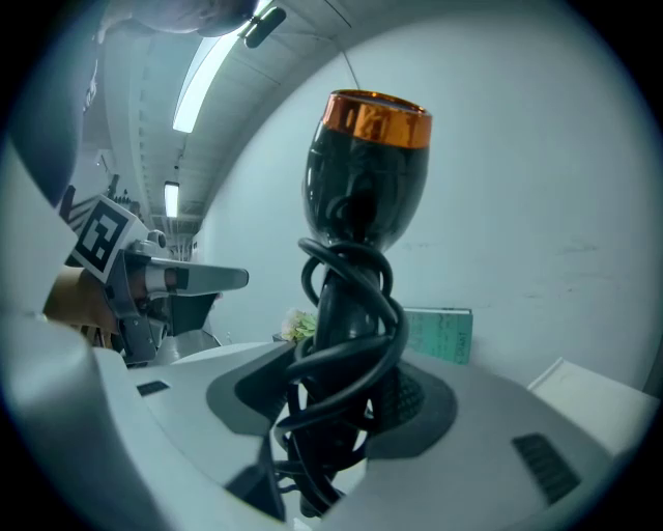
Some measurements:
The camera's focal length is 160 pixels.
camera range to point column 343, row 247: 0.09 meters
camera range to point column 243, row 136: 1.12 meters
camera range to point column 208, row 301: 0.15 meters
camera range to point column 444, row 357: 0.26 meters
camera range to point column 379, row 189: 0.08 meters
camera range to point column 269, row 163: 0.79 meters
